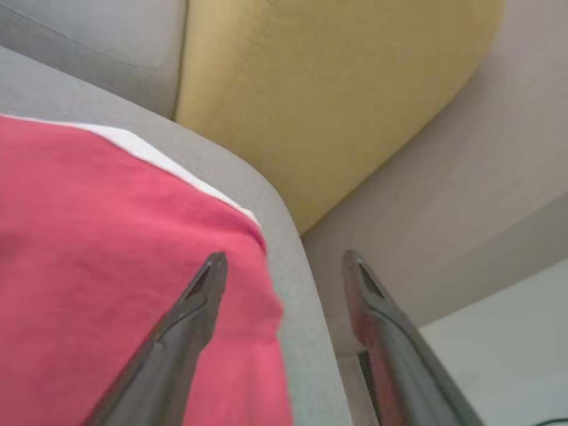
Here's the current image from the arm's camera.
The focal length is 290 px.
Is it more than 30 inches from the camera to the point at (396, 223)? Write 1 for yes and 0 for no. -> 0
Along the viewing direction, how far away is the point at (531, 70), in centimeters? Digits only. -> 39.1
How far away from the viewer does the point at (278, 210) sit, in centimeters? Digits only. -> 33.5
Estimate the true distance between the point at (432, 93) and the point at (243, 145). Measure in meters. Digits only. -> 0.262
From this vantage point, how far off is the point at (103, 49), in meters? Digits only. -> 0.349
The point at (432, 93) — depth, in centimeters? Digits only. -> 40.3
